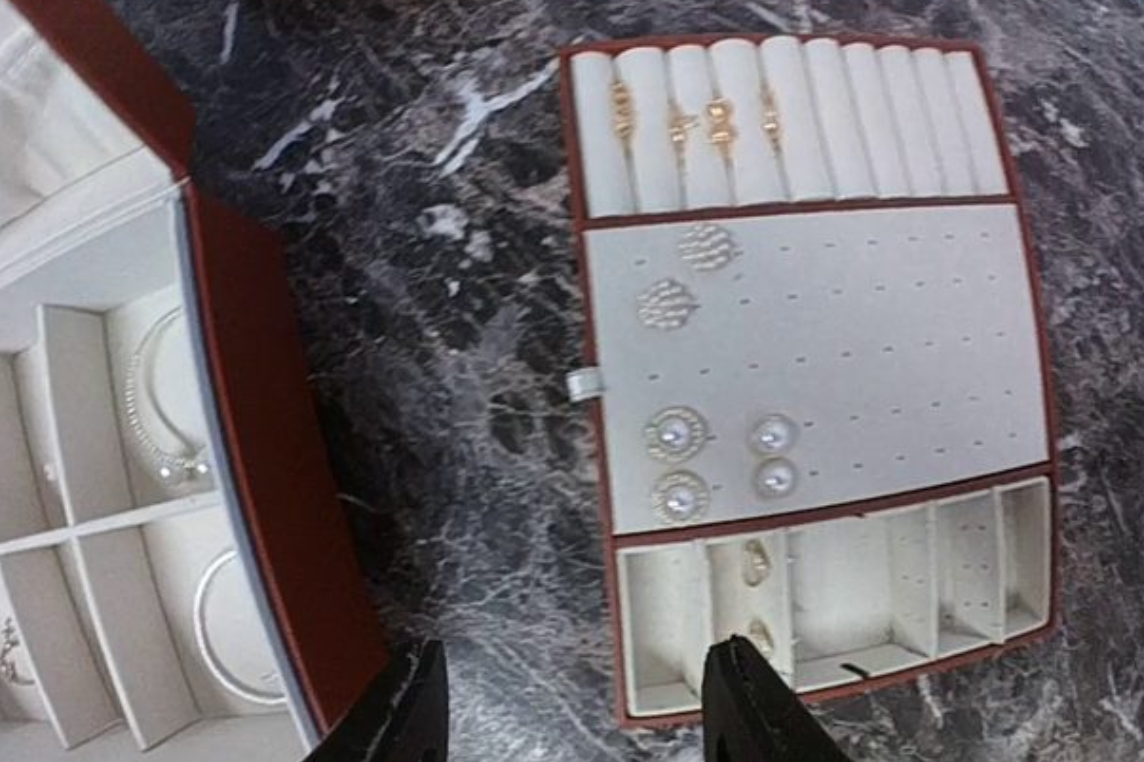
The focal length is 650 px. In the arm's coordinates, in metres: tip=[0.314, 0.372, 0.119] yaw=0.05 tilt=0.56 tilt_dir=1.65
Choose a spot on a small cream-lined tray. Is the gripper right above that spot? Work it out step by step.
Small cream-lined tray: at (934, 320)
Where the gripper would land: (584, 543)
Error right in the picture ≈ 0.109 m
Error up in the picture ≈ 0.068 m
Picture right, in the arm's axes = (cos(yaw), sin(yaw)) = (cos(0.05), sin(0.05)) = (0.999, 0.050)
Picture up, in the arm's axes = (-sin(yaw), cos(yaw)) = (-0.050, 0.999)
Move = error right × picture right + error up × picture up = 0.109 × (0.999, 0.050) + 0.068 × (-0.050, 0.999) = (0.105, 0.073) m
Target = tip + move = (0.314, 0.372) + (0.105, 0.073) = (0.419, 0.445) m
Length of the move = √(0.105² + 0.073²) = 0.128 m
Lined up (within 0.02 m)? 0.128 ≥ 0.02, so no
